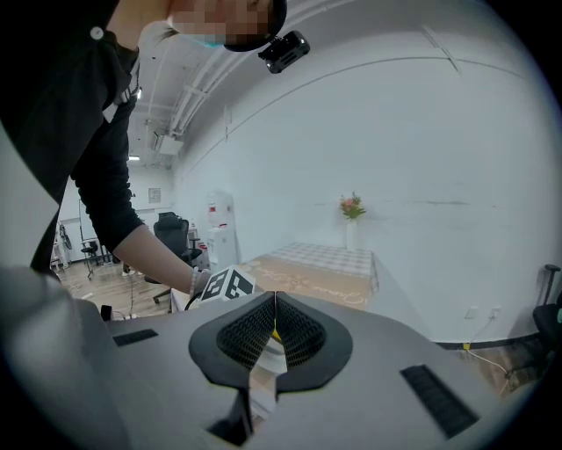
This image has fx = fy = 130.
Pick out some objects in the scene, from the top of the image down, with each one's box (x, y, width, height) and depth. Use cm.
black office chair: [145, 213, 56, 91]; 143.5 cm
white vase: [345, 219, 12, 31]; 74.1 cm
checkered tablecloth: [268, 243, 106, 34]; 58.7 cm

